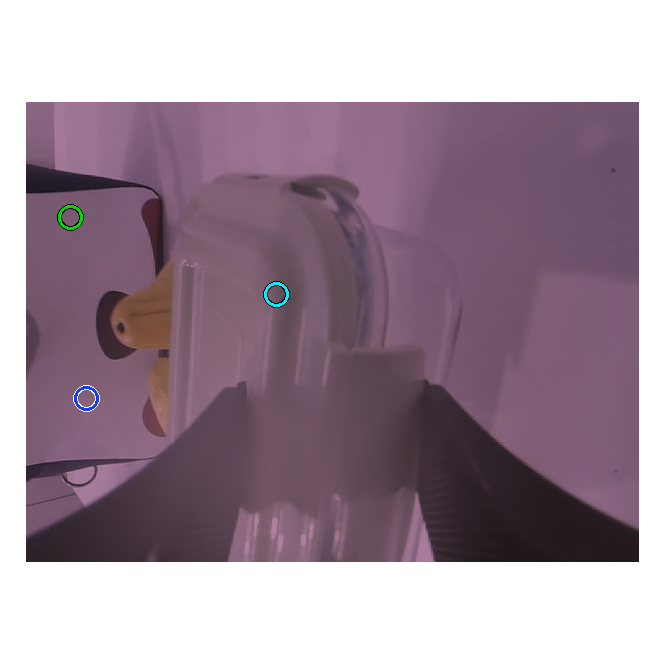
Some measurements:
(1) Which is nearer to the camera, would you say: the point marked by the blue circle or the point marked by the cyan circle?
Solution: The point marked by the cyan circle.
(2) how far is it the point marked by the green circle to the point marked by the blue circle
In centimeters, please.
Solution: Approx. 14.0 cm.
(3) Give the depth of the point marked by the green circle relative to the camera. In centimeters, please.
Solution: Approx. 35.6 cm.
